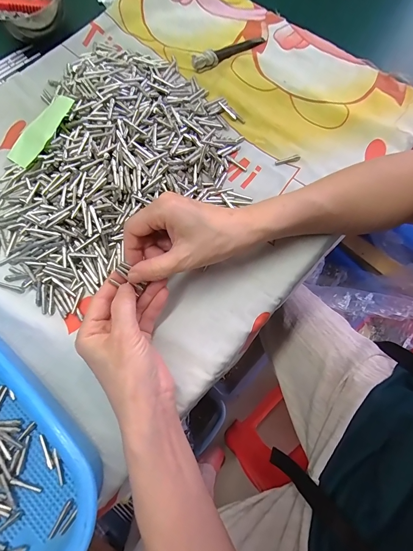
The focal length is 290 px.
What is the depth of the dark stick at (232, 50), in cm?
38.2
